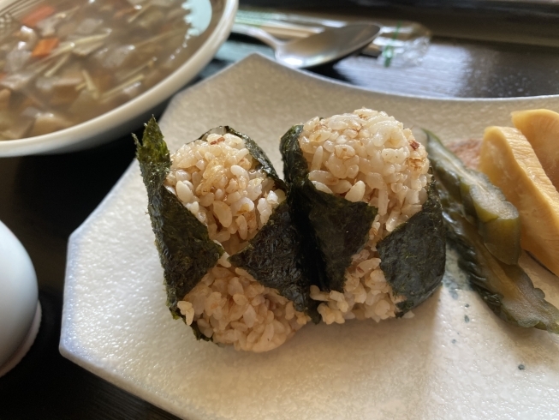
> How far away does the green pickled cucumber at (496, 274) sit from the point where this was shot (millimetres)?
211 millimetres
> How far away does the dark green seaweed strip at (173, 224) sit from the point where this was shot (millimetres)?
187 millimetres
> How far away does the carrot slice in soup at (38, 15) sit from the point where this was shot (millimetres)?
311 millimetres
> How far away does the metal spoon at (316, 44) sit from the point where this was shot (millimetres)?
329 millimetres
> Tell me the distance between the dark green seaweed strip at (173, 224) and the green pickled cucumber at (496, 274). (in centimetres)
10.6 centimetres
